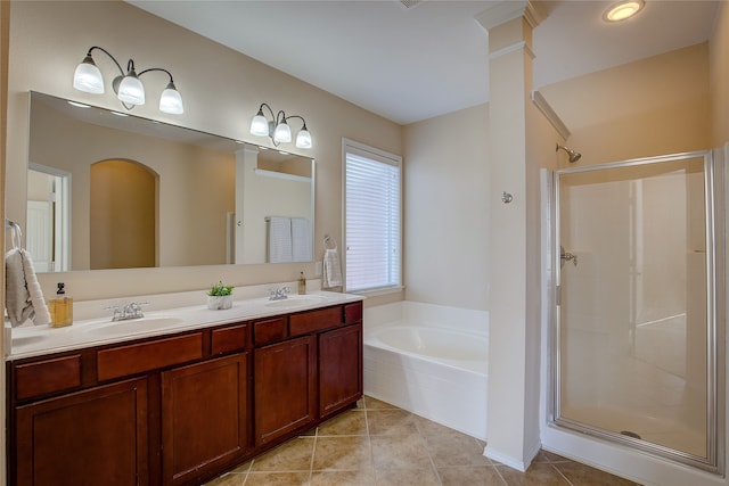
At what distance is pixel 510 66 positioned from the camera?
1972 mm

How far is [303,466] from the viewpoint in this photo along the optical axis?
1.93 m

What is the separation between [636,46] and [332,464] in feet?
11.1

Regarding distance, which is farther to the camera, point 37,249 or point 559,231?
point 559,231

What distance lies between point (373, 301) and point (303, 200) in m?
1.30

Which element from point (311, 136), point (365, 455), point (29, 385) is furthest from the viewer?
point (311, 136)

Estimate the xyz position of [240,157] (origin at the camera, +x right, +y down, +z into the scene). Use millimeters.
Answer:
(-904, -625, 2445)

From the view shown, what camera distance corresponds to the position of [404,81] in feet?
9.31

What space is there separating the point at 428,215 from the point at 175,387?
9.22 feet

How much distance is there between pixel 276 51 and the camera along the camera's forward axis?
7.95 ft

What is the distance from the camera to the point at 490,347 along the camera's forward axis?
208 centimetres

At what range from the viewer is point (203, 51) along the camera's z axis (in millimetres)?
2252

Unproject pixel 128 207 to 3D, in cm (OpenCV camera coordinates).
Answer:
(-137, -20, 194)

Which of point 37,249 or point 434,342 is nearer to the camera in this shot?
point 37,249

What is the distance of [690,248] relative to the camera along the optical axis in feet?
6.77

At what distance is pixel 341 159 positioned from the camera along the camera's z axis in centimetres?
317

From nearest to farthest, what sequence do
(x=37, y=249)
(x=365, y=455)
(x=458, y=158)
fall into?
1. (x=37, y=249)
2. (x=365, y=455)
3. (x=458, y=158)

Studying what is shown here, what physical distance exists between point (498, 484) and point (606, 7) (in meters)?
2.76

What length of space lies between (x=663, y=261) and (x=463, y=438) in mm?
1764

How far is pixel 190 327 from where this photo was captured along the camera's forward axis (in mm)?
1662

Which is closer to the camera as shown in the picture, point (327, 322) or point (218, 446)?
point (218, 446)

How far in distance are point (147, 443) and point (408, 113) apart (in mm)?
3370

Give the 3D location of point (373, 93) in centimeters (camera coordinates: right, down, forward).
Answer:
(8, -137, 307)
